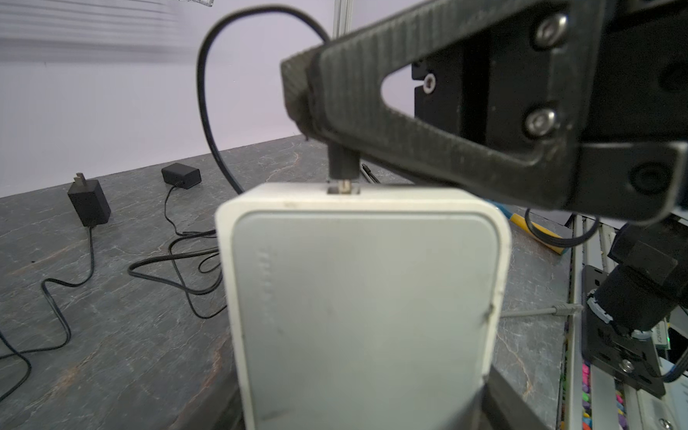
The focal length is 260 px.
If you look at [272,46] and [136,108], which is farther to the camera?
[272,46]

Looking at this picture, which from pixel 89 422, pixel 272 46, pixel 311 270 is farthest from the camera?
pixel 272 46

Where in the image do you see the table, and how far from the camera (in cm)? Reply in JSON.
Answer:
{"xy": [100, 310], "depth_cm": 27.8}

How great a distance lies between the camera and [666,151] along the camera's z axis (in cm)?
6.0

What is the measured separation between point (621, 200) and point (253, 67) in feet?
2.41

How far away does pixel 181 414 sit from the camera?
0.210 feet

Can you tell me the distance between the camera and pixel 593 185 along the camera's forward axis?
2.85 inches

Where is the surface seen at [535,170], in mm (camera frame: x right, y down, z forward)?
(54, -12, 71)

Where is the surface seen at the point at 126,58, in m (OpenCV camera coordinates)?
(-0.380, -0.256, 0.480)

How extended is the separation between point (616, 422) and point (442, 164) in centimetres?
35.1

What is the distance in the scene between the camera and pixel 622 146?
0.217 ft

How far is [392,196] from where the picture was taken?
0.06 meters

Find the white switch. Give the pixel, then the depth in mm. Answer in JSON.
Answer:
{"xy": [362, 310], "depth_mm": 63}

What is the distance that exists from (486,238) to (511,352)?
0.30 meters

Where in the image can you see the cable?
(201,89)

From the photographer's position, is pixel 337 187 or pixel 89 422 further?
pixel 89 422

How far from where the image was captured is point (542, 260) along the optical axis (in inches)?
16.52

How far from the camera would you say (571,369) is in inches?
10.72

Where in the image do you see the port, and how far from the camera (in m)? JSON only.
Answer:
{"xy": [344, 187], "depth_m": 0.064}

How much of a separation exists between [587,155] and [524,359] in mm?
289

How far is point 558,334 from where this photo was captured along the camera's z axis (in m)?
0.30
